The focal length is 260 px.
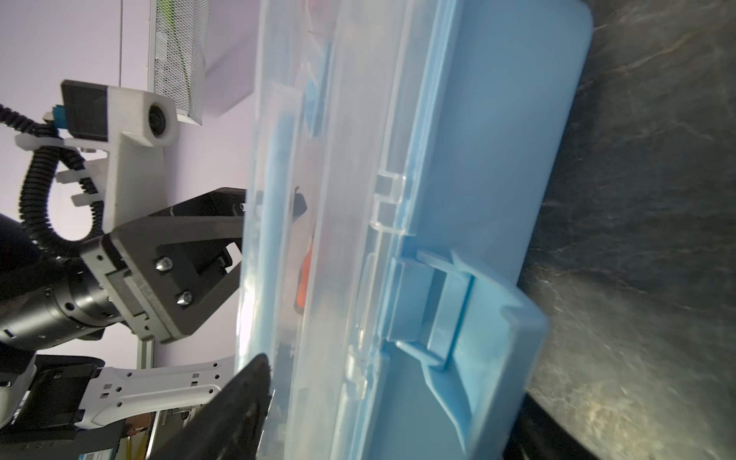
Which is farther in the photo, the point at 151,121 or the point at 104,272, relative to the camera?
the point at 151,121

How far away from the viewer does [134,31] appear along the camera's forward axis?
532mm

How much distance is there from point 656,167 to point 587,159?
0.078 ft

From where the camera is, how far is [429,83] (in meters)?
0.073

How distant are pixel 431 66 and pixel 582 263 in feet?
0.353

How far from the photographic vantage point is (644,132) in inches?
3.94

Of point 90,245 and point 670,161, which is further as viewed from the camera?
point 90,245

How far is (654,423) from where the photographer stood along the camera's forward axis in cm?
9.3

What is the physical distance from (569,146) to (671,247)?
0.056 m

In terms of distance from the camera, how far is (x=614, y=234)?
0.107 m

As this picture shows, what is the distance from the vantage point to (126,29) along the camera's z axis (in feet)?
1.734

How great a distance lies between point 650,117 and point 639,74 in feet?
0.058

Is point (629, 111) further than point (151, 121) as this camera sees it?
No

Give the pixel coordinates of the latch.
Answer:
(450, 311)

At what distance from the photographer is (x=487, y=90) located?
0.265 feet

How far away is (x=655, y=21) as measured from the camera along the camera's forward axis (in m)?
0.099

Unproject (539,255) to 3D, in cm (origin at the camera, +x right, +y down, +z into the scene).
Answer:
(9.0, 1.5, 13.5)

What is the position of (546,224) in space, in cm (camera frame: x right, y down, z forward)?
(9.2, 0.0, 13.2)
